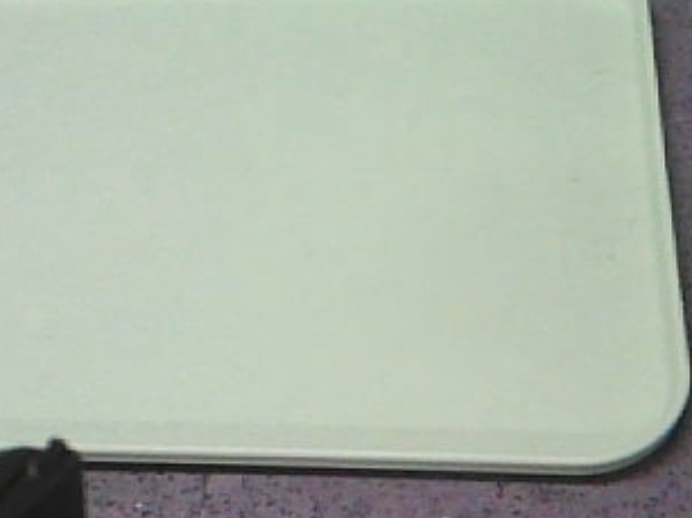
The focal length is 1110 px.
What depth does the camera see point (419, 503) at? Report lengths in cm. approximately 32.8 cm
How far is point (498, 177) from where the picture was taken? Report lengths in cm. approximately 41.5 cm
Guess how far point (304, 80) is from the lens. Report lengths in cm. approximately 46.7 cm
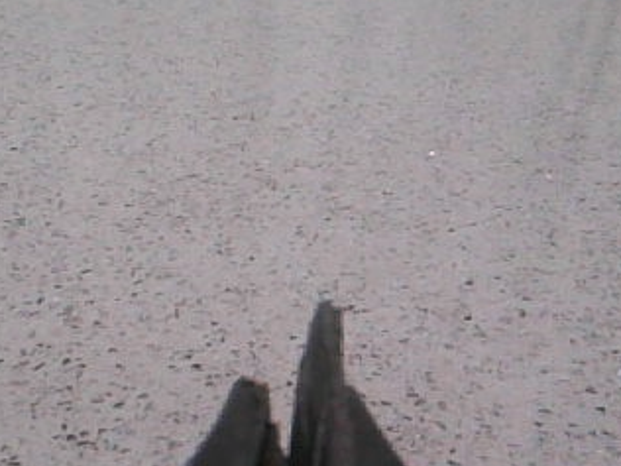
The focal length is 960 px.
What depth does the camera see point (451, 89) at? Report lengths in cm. approximately 44.6 cm
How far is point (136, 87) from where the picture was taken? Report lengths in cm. approximately 42.1 cm
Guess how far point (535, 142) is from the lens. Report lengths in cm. approximately 39.4 cm
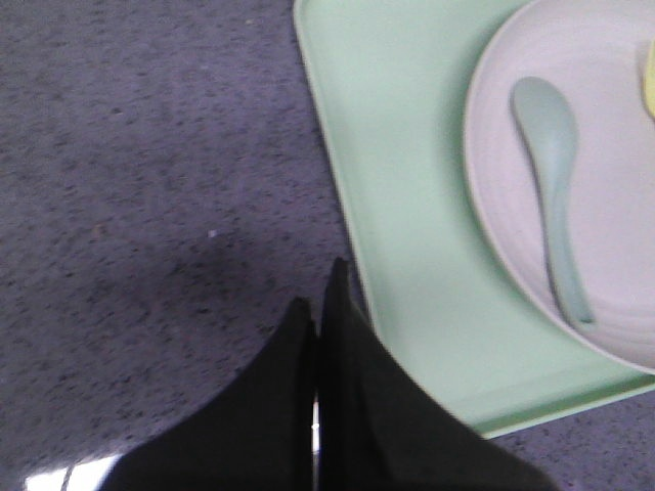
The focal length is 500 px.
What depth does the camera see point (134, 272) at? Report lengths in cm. approximately 24.6 cm
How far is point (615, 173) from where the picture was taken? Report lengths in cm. approximately 30.7 cm
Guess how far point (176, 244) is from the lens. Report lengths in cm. approximately 25.2 cm
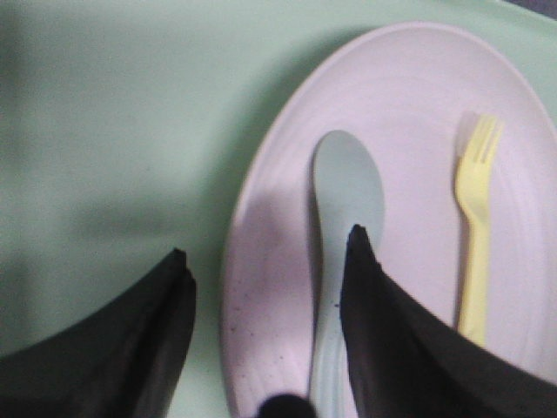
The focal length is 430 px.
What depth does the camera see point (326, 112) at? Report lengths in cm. approximately 17.1 cm
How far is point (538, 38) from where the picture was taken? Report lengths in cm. approximately 29.1 cm
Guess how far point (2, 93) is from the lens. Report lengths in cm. approximately 12.3 cm
